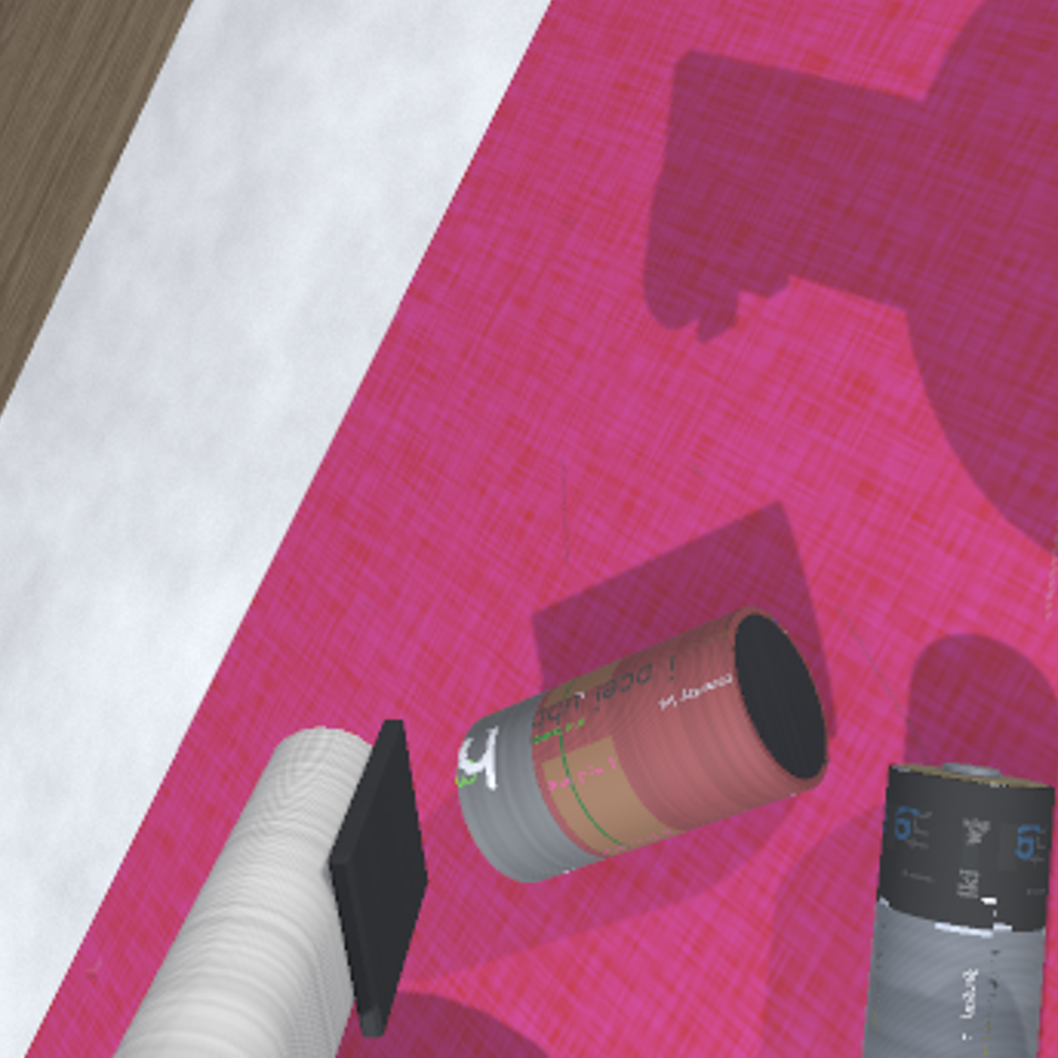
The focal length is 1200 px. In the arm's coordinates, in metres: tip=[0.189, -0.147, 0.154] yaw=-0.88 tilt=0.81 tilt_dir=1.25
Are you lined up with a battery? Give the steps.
Battery: at (961, 914)
Going straight down, the gripper lands at: (969, 785)
Offset right in the image ≈ -0.002 m
Offset up in the image ≈ -0.018 m
Image right, in the arm's axes = (cos(yaw), sin(yaw)) = (cos(-0.88), sin(-0.88)) = (0.637, -0.771)
Image up, in the arm's axes = (-sin(yaw), cos(yaw)) = (0.771, 0.637)
Move = offset right × image right + offset up × image up = -0.002 × (0.637, -0.771) + (-0.018) × (0.771, 0.637) = (-0.015, -0.010) m
New position = tip + move = (0.189, -0.147) + (-0.015, -0.010) = (0.174, -0.157) m
Length of the move = √((-0.015)² + (-0.010)²) = 0.018 m
Lined up (within 0.02 m)? 0.018 < 0.02, so yes
